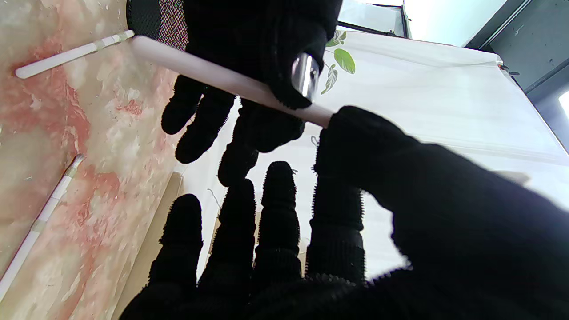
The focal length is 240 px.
Measured from the camera, the surface at <501, 162> is 787 mm away.
The camera's distance to the surface at <508, 14> comes out to 1998 mm.
The camera depth at the surface at <422, 82> is 947 mm.
Going straight from the surface at <501, 162> to the surface at <400, 43> covers 619 mm.
